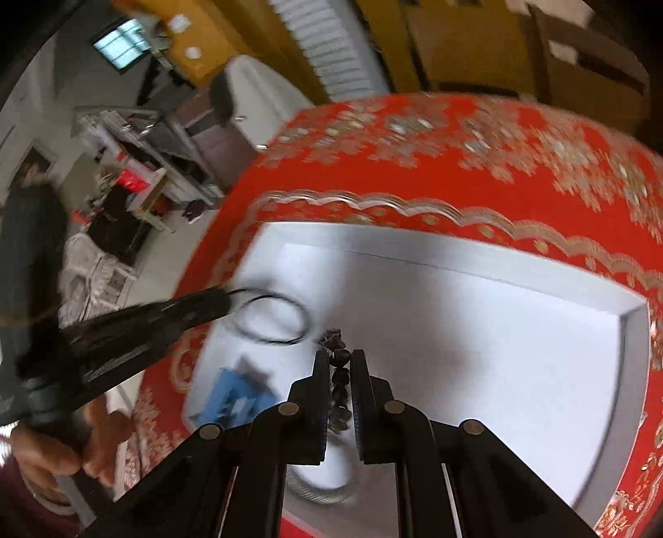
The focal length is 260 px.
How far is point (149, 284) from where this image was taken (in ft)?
6.656

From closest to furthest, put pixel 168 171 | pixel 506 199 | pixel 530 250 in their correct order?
1. pixel 530 250
2. pixel 506 199
3. pixel 168 171

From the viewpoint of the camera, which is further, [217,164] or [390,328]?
[217,164]

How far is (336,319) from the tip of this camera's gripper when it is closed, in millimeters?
72

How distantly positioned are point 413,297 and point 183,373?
0.263m

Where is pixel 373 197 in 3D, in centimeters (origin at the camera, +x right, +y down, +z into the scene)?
(3.9, -9.6, 23.9)

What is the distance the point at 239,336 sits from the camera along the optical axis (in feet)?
0.751

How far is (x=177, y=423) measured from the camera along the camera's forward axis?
231mm

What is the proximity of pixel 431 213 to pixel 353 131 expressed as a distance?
0.194 m

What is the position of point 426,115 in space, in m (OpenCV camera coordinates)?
(0.123, -0.240, 0.265)

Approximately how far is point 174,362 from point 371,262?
26.4cm

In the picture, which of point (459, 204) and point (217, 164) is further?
point (217, 164)

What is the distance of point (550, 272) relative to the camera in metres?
0.122

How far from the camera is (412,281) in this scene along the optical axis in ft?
0.611

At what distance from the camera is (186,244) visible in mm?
1916

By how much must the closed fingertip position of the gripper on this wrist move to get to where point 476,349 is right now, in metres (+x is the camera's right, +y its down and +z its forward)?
(0.094, 0.000, 0.019)

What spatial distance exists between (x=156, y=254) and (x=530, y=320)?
291.2cm

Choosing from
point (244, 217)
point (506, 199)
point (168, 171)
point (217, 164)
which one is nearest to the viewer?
point (506, 199)

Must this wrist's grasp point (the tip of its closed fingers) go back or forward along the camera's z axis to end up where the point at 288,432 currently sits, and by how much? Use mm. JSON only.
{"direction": "back", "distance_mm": 54}

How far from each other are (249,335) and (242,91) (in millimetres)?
690

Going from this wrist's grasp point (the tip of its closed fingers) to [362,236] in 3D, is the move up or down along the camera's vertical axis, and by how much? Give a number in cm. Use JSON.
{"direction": "up", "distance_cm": 8.1}

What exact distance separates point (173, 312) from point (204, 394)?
122 millimetres

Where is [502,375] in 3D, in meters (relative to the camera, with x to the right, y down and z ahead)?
(0.110, 0.053, 0.134)

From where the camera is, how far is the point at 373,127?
0.292 m

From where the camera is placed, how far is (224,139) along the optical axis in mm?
683

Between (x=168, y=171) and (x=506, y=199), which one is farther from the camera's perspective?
(x=168, y=171)

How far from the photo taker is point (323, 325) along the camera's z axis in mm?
202
